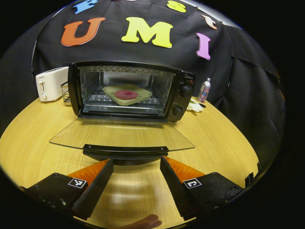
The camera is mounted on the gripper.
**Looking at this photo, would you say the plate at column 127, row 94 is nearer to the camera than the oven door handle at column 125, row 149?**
nope

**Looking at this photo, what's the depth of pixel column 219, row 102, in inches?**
34.2 inches from the camera.

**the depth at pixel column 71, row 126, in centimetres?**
It's 21.4 centimetres away.

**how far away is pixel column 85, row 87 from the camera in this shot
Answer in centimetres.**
Estimated at 23.1 centimetres.

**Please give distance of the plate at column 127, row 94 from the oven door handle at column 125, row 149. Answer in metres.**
0.220 metres

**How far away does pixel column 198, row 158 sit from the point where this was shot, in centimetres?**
It's about 21.7 centimetres away.

